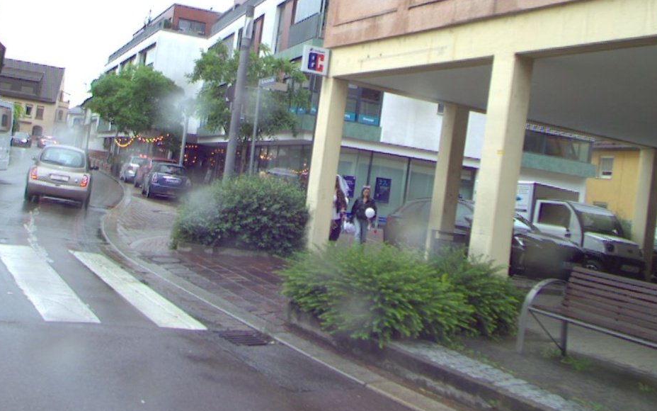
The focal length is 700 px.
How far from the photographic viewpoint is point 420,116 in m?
29.5

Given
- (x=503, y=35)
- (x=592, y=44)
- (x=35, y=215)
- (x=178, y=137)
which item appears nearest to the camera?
(x=592, y=44)

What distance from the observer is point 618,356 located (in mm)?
7682

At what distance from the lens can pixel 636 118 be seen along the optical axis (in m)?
12.5

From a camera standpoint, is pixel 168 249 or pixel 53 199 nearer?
pixel 168 249

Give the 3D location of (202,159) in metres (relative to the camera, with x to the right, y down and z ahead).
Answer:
(-9.28, -3.24, 50.59)

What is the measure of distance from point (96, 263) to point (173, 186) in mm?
17316

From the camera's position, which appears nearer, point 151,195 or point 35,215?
point 35,215

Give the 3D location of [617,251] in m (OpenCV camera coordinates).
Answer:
(5.54, 0.83, 14.70)

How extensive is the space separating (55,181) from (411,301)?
12.7m

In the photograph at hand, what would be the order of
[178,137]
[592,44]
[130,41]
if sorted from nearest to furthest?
1. [592,44]
2. [178,137]
3. [130,41]

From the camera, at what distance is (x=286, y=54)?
30.3 m

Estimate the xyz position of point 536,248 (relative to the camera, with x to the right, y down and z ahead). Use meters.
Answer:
(3.61, 0.71, 13.10)

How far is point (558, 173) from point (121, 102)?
76.1ft

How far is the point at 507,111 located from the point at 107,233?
8046 millimetres

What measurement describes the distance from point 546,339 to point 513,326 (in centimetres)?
52

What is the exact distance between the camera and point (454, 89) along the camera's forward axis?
11.7 m

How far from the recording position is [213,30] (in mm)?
45976

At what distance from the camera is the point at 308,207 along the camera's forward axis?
12069 millimetres

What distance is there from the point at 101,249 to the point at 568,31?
7221 millimetres

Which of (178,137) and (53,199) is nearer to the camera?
(53,199)

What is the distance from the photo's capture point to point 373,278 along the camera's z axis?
671cm

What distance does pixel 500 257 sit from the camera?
8.60 meters
